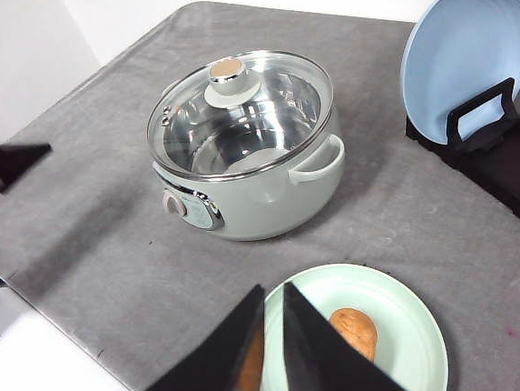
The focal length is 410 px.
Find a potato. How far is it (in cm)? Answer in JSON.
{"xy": [354, 333], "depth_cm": 39.0}
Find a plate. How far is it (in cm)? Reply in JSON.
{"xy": [410, 355], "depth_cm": 41.0}
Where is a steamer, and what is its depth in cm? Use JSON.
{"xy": [248, 155], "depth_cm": 61.3}
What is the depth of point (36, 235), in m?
0.645
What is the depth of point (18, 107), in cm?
143.7
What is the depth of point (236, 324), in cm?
9.8
